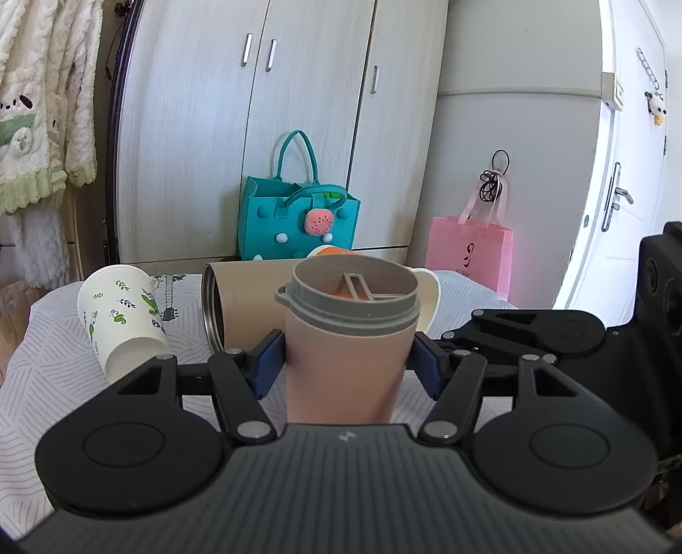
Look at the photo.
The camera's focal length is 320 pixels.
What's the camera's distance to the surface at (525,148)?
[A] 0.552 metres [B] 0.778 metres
[B]
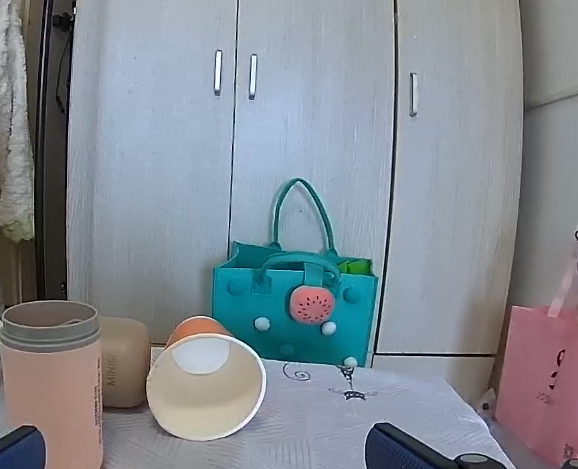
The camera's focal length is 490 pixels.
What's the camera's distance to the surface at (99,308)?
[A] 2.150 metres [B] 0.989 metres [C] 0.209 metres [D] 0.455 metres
[B]
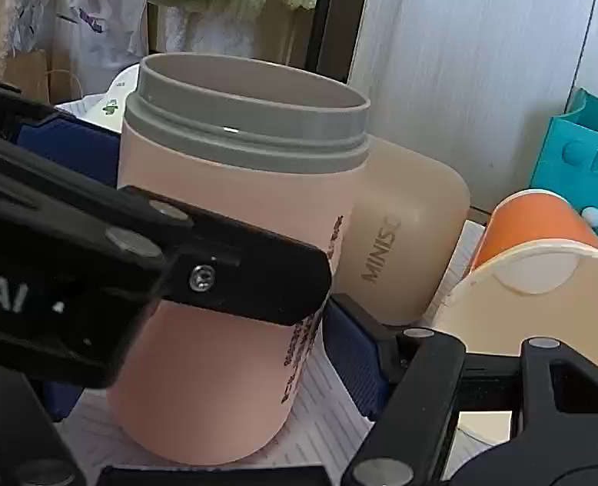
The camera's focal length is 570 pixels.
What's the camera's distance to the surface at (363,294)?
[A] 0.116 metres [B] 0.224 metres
[B]
